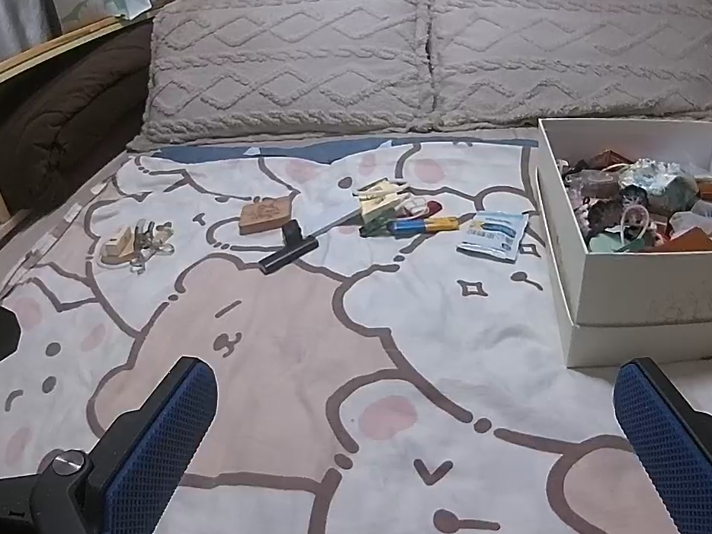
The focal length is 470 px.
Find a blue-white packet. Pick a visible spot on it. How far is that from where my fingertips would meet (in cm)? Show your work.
Where the fingertips would meet: pixel (422, 355), depth ≈ 12.9 cm
Blue-white packet: pixel (496, 233), depth ≈ 55.2 cm
Forward = object depth - fingertip depth = 55.2 - 12.9 = 42.3 cm
Right of the fingertips ≈ 9.1 cm
Down from the fingertips ≈ -2.8 cm
Total distance = √(forward² + right² + down²) = √(42.3² + 9.1² + (-2.8)²) = 43.4 cm
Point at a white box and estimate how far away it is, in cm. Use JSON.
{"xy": [670, 305], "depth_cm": 33.8}
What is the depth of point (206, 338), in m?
0.44
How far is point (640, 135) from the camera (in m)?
0.57
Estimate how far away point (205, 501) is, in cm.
27.7
